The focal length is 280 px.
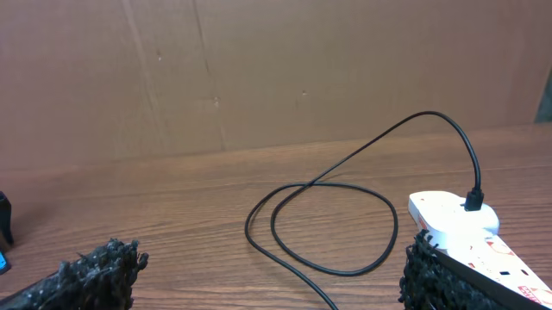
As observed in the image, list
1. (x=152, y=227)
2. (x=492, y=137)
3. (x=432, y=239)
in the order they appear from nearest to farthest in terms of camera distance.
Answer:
(x=432, y=239)
(x=152, y=227)
(x=492, y=137)

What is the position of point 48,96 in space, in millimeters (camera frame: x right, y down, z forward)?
(-516, -133, 636)

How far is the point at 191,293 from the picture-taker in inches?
12.32

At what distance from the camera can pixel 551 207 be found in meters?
0.36

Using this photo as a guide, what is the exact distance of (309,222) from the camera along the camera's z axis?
1.299ft

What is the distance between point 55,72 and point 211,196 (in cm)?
46.9

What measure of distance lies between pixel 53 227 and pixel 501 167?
0.75 m

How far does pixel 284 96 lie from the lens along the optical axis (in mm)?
604

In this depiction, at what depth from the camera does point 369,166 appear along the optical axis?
1.680ft

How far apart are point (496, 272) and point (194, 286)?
307mm

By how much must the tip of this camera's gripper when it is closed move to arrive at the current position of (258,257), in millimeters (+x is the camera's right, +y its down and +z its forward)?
(-19, 95, 253)

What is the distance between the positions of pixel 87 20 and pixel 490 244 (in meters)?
0.76

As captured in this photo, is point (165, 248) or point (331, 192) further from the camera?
point (331, 192)

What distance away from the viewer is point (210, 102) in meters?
0.62

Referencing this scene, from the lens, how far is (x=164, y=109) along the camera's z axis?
634 mm

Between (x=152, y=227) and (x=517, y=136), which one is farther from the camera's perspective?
(x=517, y=136)

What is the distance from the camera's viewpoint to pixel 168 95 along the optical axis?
620 millimetres

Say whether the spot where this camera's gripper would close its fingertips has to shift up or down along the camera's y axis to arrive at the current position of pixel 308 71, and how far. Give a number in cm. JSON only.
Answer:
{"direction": "up", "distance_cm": 20.5}

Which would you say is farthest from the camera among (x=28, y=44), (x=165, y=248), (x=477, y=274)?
(x=28, y=44)

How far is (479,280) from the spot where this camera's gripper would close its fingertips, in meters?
0.06

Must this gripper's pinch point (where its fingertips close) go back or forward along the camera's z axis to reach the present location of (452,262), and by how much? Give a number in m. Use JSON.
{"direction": "back", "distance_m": 0.019}

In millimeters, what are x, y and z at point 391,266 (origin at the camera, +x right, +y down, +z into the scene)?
(131, 126, 310)

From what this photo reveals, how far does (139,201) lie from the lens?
0.51 m

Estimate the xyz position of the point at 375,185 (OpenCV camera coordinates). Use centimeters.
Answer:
(16.7, 5.2, 45.6)

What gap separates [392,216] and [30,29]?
0.78 meters

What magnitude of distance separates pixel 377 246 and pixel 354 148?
280mm

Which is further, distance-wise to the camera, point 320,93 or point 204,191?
point 320,93
